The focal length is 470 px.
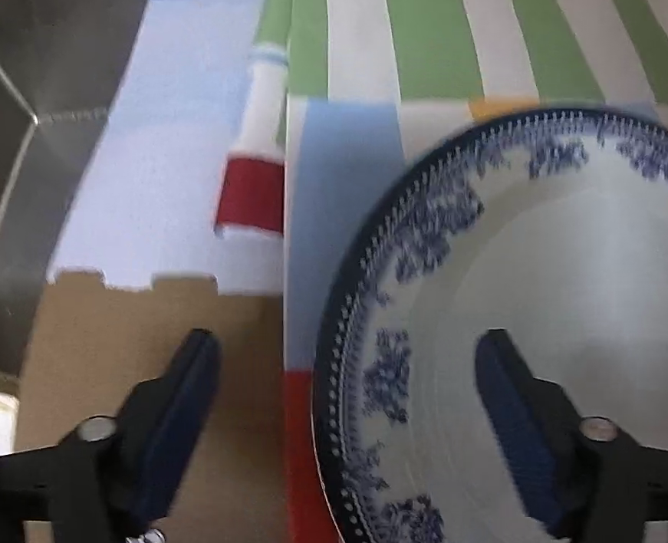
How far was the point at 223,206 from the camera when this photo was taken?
17.1 cm

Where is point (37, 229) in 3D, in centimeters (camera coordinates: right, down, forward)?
(-31.1, -3.5, 42.4)

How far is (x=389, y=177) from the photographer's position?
0.573 feet

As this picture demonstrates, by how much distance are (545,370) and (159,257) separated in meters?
0.147

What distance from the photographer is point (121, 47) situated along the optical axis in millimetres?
383

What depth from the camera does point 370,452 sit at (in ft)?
0.434

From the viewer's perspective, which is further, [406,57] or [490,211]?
[406,57]

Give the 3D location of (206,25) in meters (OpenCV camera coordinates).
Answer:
(-0.071, -0.132, 0.226)

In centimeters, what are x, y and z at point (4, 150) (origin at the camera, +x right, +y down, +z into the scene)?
(-37.8, -12.5, 43.1)

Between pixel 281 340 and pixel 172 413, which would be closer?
pixel 172 413

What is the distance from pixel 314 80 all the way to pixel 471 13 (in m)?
0.096

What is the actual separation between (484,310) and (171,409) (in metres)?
0.107

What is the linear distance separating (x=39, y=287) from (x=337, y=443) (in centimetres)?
39.7

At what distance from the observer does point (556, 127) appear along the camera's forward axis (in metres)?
0.166

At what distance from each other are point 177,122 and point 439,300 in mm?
139

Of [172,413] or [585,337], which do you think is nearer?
[172,413]

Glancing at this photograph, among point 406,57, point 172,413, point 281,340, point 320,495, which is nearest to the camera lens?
point 172,413

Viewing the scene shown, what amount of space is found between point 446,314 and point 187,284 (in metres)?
0.093

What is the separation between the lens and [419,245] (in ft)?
0.509

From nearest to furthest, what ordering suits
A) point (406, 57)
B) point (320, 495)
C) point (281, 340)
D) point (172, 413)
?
point (172, 413) < point (320, 495) < point (281, 340) < point (406, 57)

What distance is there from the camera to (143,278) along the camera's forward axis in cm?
17.3

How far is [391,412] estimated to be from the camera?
139 millimetres

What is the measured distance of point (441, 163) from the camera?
0.162 m
